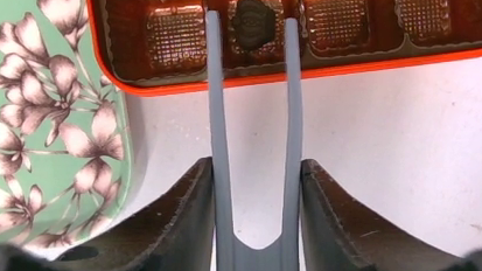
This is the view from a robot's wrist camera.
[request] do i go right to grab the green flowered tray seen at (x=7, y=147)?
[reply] No
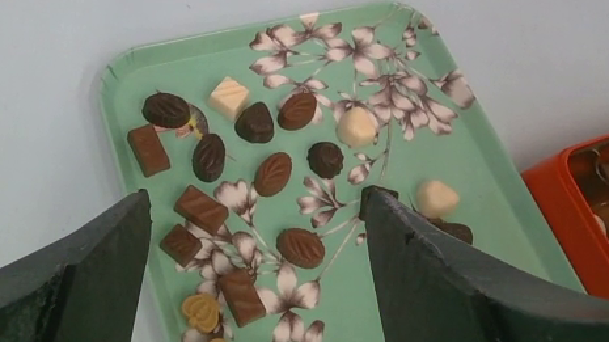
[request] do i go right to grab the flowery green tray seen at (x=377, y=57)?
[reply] Yes
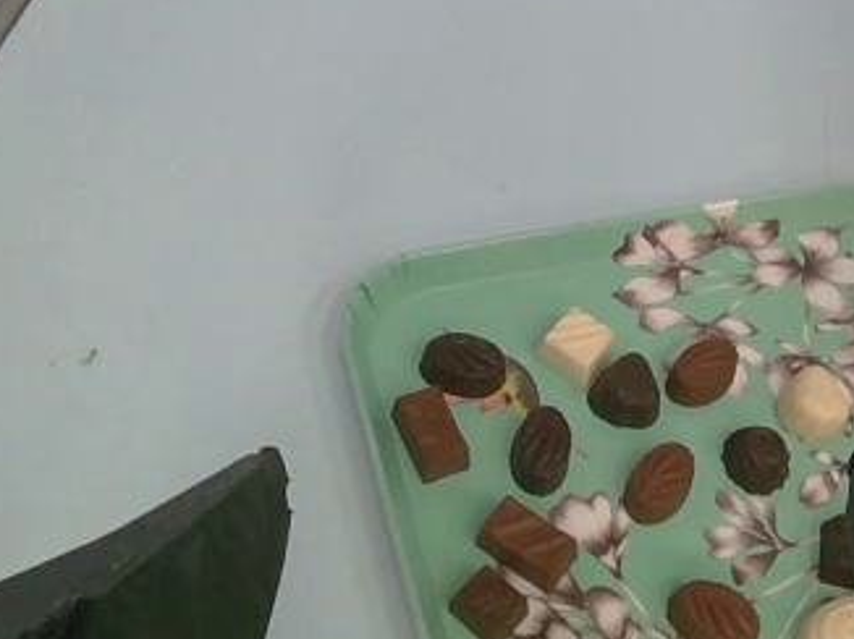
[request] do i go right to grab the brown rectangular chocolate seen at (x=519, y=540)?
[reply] No
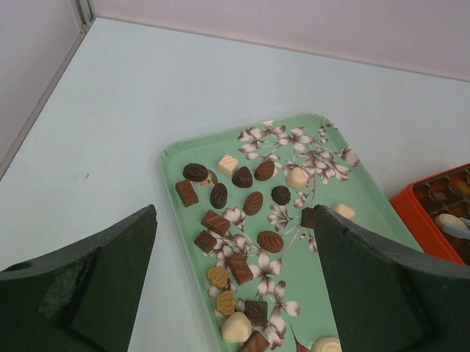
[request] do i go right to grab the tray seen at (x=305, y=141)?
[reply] Yes
